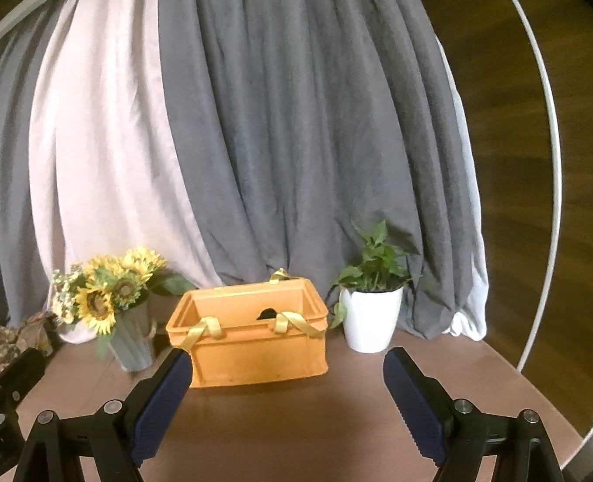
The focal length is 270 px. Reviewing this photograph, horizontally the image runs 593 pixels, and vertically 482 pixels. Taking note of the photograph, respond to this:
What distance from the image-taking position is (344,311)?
0.504 m

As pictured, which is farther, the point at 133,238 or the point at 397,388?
the point at 133,238

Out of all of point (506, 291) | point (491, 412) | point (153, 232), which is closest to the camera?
point (491, 412)

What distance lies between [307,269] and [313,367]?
23.1 cm

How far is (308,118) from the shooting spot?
52.1 cm

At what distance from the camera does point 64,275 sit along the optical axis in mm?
405

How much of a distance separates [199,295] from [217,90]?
1.534 ft

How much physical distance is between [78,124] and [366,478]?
2.996 ft

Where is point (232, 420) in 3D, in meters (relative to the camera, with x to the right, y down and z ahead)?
(-0.107, 0.297, 0.369)

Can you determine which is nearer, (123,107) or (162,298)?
(123,107)

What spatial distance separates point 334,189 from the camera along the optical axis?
65.4cm

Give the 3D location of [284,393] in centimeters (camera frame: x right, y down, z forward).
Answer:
(-2.1, 27.8, 43.5)

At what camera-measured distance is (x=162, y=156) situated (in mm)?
585

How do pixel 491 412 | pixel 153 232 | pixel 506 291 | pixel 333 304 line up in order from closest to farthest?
1. pixel 491 412
2. pixel 506 291
3. pixel 153 232
4. pixel 333 304

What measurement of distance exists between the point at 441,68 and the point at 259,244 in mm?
600

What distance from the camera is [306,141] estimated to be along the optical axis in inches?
20.97

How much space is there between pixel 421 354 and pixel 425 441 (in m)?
0.545

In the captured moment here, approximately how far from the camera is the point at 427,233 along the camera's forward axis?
54.7 cm

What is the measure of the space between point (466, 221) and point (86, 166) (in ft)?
2.899

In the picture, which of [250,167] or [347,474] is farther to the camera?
[250,167]

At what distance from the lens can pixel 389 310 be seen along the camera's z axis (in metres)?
0.509

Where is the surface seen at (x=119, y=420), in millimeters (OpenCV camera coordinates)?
(-53, 51, 53)

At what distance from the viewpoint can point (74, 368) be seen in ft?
1.504
